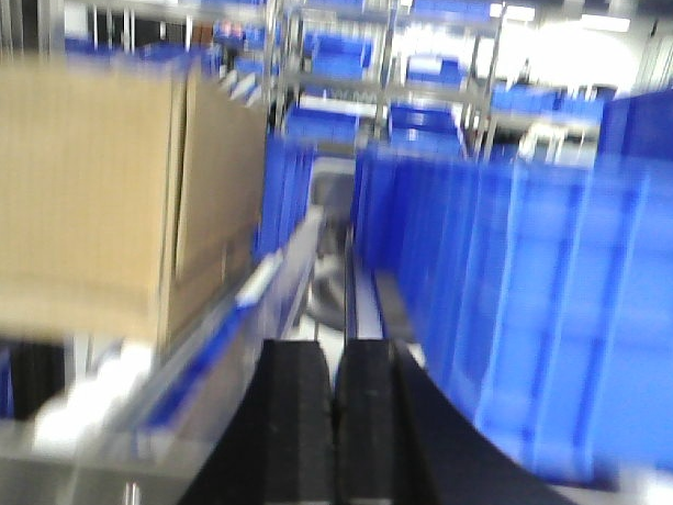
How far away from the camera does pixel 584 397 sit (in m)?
0.318

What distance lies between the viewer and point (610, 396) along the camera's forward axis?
1.040ft

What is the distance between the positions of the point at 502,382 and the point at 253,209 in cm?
48.7

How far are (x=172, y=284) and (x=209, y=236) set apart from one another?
9.2 centimetres

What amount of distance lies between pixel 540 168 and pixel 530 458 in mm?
164

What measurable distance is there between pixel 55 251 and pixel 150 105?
0.405 feet

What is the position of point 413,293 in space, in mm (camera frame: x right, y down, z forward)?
(75, 41, 538)

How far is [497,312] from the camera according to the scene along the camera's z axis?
1.010 ft

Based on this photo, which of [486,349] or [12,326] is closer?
[486,349]

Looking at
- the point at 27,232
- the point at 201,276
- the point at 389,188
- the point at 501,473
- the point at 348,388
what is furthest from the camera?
the point at 389,188

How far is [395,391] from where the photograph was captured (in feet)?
0.312

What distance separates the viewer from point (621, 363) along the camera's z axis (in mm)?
313

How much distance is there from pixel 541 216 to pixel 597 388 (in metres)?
0.105

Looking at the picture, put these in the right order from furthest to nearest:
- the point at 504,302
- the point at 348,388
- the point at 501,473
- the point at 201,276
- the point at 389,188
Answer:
the point at 389,188 > the point at 201,276 > the point at 504,302 > the point at 348,388 > the point at 501,473

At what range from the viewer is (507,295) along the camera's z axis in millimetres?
307

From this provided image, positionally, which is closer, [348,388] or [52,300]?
[348,388]

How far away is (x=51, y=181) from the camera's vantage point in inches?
14.80

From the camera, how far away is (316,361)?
0.333ft

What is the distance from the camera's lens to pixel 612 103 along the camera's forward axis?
3.000 ft

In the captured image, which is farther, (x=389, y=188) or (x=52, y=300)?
(x=389, y=188)

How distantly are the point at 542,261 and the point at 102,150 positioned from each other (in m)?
0.289

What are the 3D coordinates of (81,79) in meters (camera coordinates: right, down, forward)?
(-0.169, -0.115, 0.362)

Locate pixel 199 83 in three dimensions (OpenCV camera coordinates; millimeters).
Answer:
(-98, -120, 386)
